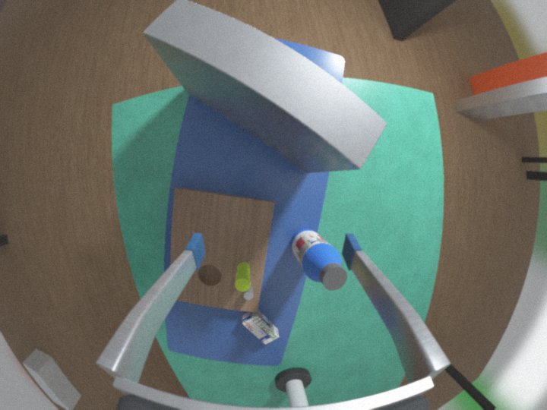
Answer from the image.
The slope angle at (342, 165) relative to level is 90°.
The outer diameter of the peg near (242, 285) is 0.021 m.
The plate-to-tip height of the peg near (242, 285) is 0.058 m.
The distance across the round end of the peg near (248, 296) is 0.015 m.
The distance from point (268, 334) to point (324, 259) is 0.218 m.
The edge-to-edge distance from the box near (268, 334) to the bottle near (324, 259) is 0.127 m.
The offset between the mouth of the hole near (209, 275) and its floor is 0.017 m.
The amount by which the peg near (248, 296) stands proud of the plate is 0.022 m.
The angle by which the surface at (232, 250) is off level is 0°.
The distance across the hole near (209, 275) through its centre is 0.039 m.
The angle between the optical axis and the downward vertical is 9°.
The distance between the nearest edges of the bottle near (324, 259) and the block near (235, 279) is 0.040 m.
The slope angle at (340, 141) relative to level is 0°.
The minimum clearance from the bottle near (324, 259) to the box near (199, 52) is 0.093 m.
